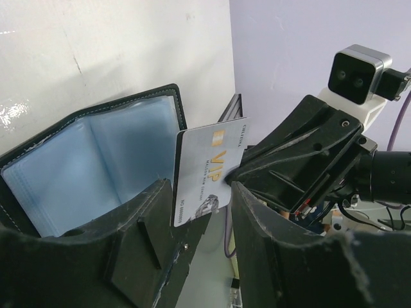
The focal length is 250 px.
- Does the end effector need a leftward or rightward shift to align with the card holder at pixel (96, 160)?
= left
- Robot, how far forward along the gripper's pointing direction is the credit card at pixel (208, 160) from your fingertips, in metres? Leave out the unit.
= 0.025
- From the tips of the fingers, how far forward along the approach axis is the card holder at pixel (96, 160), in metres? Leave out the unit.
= 0.035
